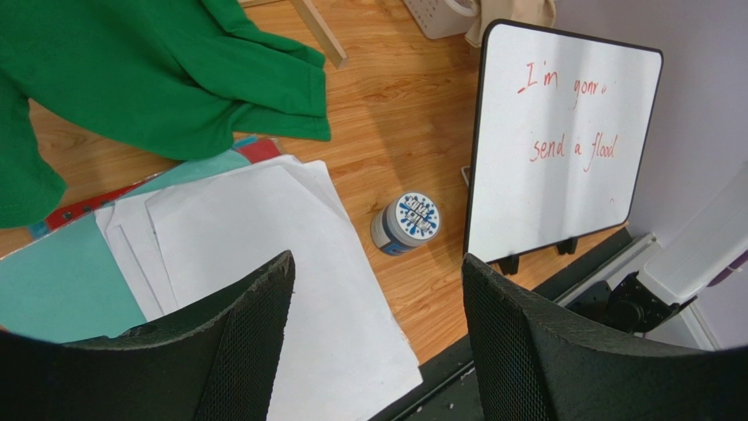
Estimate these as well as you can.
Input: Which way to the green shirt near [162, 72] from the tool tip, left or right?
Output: Left
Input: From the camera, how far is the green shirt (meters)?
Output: About 0.377 m
